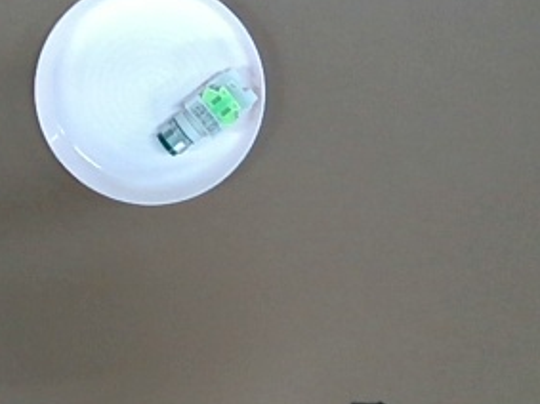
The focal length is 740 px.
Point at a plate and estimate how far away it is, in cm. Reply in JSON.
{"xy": [136, 42], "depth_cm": 59.7}
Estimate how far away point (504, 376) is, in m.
0.669
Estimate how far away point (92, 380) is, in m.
0.672
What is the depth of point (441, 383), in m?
0.671
